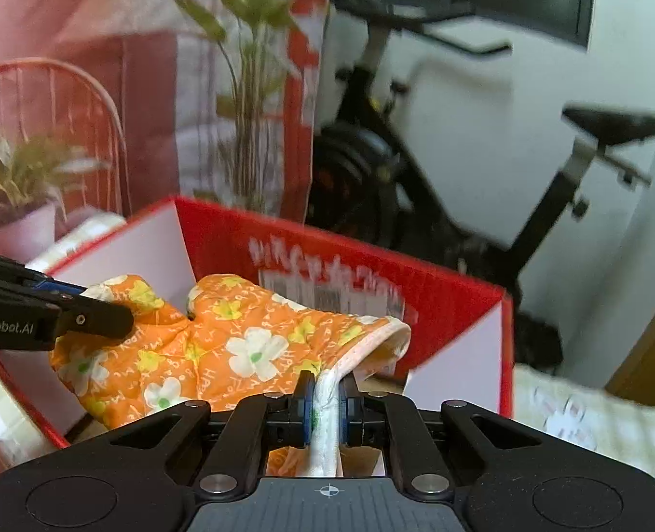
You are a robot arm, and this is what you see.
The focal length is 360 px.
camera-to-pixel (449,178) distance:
43.6 inches
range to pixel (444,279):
9.9 inches
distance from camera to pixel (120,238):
10.5 inches
